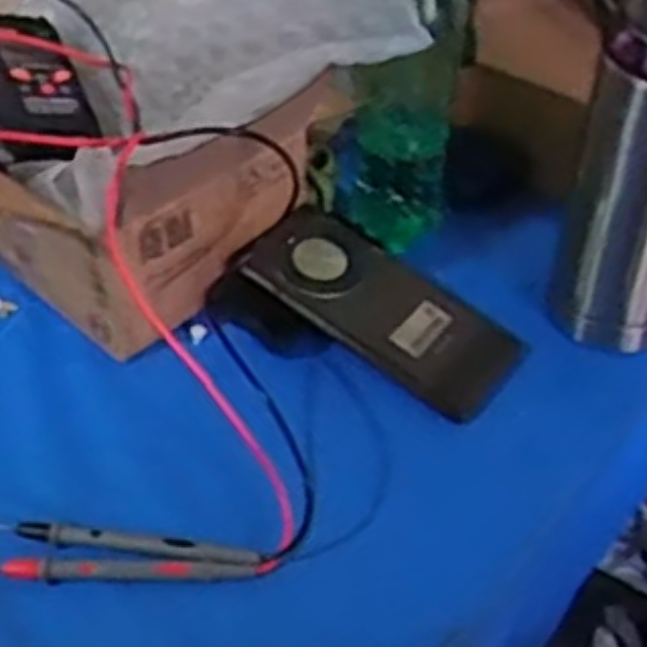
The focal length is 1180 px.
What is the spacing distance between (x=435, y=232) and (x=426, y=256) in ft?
0.076

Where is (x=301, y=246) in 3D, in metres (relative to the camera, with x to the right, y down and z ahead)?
(-0.014, -0.046, 0.714)

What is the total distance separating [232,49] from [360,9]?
0.083 m

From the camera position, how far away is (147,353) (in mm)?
685

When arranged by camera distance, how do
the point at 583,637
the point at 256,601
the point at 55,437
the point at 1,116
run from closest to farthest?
the point at 256,601 < the point at 55,437 < the point at 1,116 < the point at 583,637

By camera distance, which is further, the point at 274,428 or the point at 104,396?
the point at 104,396

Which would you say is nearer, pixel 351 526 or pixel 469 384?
pixel 351 526

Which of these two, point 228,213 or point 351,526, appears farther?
point 228,213

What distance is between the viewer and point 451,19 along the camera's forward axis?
68.5 centimetres

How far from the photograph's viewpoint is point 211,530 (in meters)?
0.605

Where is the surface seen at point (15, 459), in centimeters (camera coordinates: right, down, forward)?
(-17.0, 7.5, 64.5)

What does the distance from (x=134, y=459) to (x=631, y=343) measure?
307mm

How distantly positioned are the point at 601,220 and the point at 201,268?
22.7cm

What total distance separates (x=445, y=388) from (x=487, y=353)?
37 millimetres

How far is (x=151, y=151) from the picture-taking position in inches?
24.54

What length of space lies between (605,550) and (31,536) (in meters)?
0.630

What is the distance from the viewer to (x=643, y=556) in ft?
3.530

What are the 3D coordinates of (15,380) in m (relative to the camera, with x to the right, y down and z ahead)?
(-0.179, 0.033, 0.680)

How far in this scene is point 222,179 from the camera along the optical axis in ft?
2.208

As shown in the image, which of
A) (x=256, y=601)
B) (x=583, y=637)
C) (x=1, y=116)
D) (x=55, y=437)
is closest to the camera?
(x=256, y=601)

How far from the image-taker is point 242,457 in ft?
2.012

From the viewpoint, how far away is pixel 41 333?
2.309ft

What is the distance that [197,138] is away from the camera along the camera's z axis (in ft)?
1.974
